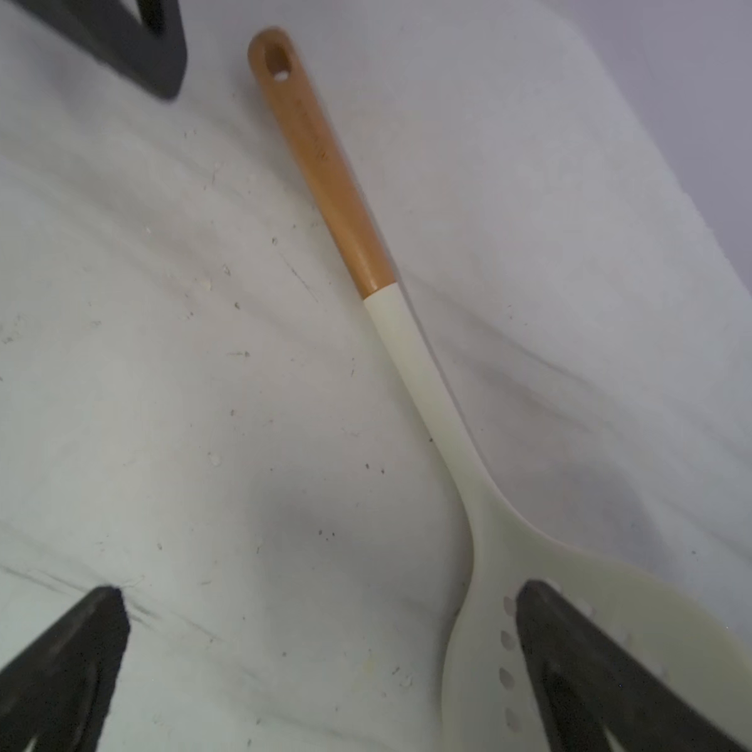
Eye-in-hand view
### To get my fingers lined up with the wooden handle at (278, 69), which way and how far do I move sideways?
Measured sideways from the fingers, the position of the wooden handle is 1.9 centimetres to the left.

### Which vertical adjustment, up or down in the camera picture, aims the jaws straight at the wooden handle?
For pointing at the wooden handle, the required shift in the wrist image is up.

### What is the remaining forward travel for the fingers to reach the wooden handle?
Along the tool axis, the wooden handle sits beyond the tool tip by 17.0 centimetres.

